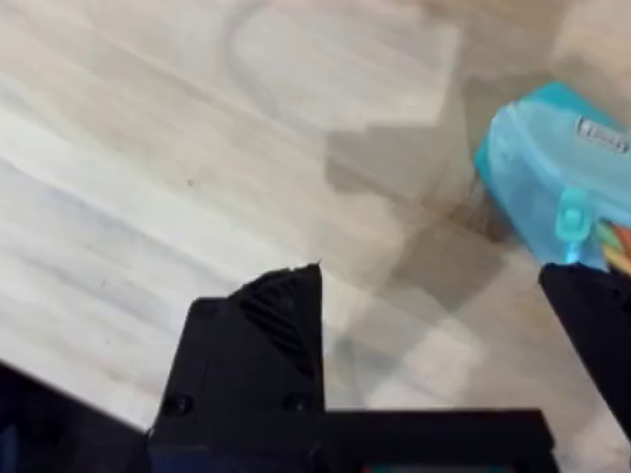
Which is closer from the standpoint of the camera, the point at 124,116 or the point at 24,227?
the point at 124,116

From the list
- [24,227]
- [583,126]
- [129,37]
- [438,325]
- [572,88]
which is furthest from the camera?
[24,227]

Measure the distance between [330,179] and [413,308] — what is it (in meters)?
0.13

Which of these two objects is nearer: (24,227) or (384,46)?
(384,46)

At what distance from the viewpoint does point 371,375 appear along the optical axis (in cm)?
44.4

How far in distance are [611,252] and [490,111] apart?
13.2 centimetres

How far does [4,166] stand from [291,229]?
0.27 metres

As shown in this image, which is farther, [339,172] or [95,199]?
[95,199]

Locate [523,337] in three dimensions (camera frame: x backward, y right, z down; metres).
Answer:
(-0.404, 0.177, 0.086)

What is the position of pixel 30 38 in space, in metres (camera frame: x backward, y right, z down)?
(-0.388, -0.227, -0.158)

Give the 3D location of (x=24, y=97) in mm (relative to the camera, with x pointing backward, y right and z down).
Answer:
(-407, -244, -116)

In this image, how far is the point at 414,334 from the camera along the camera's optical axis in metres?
0.42

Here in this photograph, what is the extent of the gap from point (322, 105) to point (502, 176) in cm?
14.2

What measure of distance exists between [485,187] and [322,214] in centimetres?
12.9

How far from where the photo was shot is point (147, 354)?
48.0cm

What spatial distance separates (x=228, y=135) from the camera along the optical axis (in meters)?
0.39

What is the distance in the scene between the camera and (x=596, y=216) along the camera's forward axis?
262mm

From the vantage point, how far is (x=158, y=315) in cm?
46.2

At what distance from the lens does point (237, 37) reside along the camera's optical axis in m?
0.36

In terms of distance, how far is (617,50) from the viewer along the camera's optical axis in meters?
0.32

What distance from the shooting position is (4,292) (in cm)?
48.4

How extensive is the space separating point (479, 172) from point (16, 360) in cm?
50.1

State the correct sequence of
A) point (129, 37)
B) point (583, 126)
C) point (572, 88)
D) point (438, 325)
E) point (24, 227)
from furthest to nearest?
point (24, 227) → point (438, 325) → point (129, 37) → point (572, 88) → point (583, 126)
